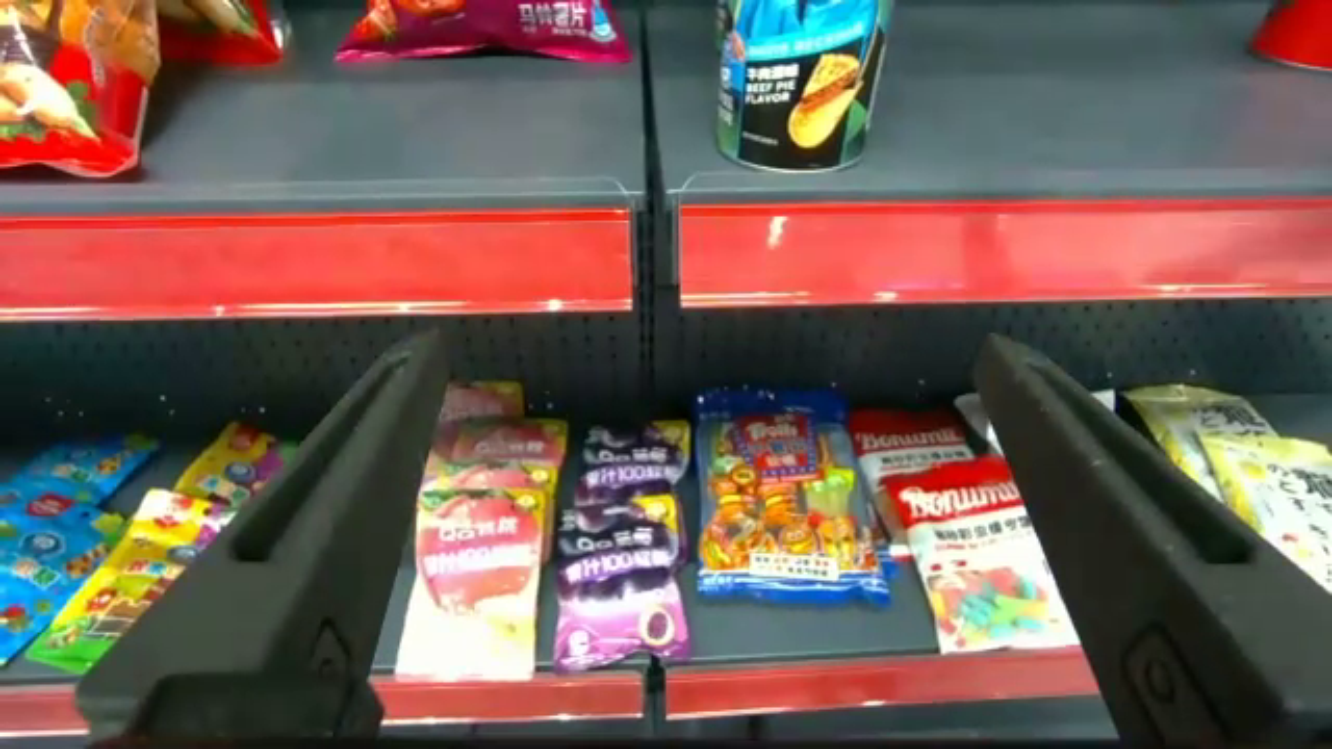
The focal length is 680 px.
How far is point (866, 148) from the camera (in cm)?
28.6
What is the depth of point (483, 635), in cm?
54.6
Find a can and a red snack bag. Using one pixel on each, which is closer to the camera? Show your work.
Can: at (802, 44), depth ≈ 24.6 cm
Red snack bag: at (995, 604), depth ≈ 56.7 cm
Compare the depths: 24.6 < 56.7
Closer to the camera: can
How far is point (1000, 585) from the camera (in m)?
0.572
